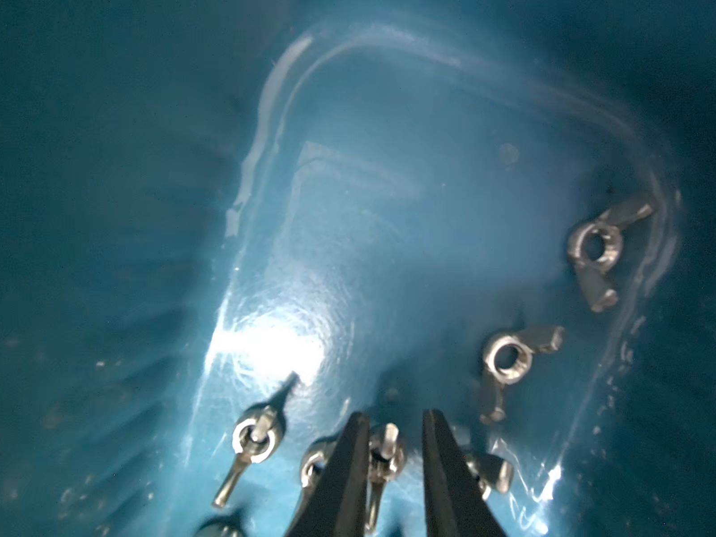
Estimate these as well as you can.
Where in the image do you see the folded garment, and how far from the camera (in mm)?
I can't answer that: there isn't a folded garment in the photo.
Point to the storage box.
(x=364, y=232)
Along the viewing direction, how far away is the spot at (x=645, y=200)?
94mm
